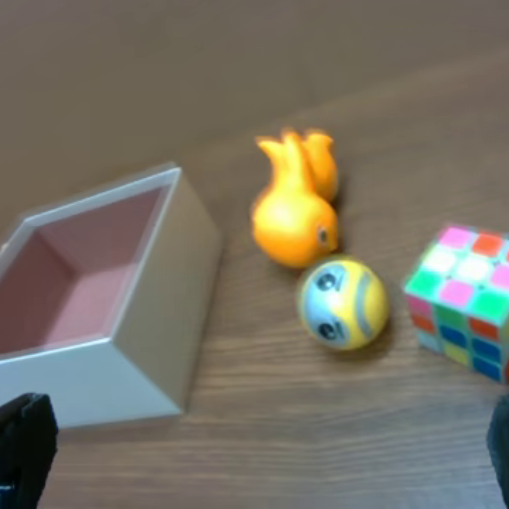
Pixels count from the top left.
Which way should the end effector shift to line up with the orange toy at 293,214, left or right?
right
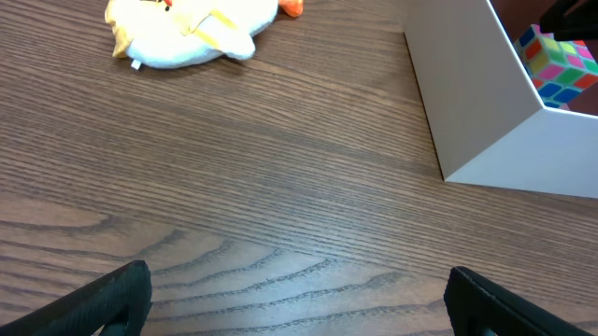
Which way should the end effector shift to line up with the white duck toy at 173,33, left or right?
left
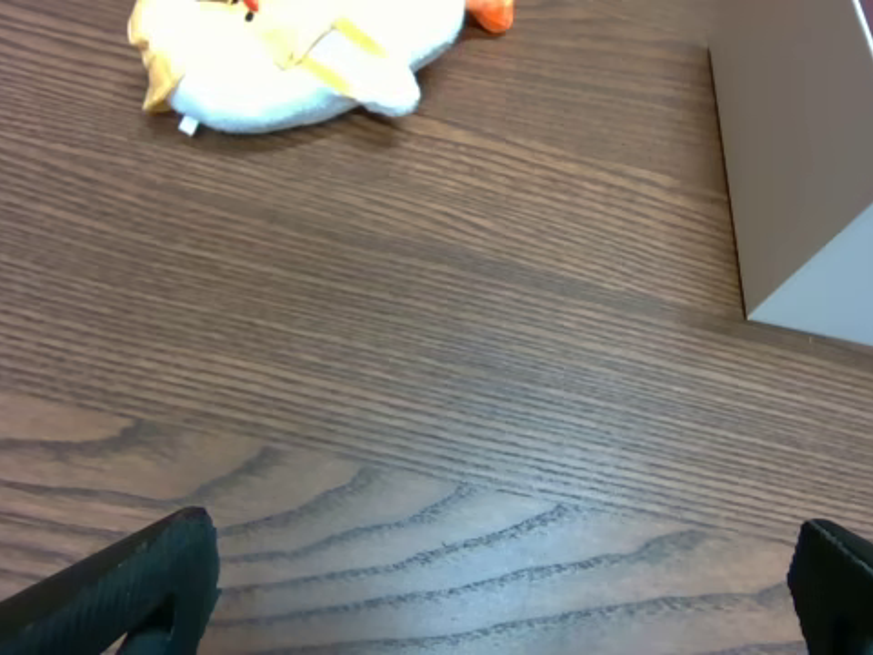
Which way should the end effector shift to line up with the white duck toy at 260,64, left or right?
left
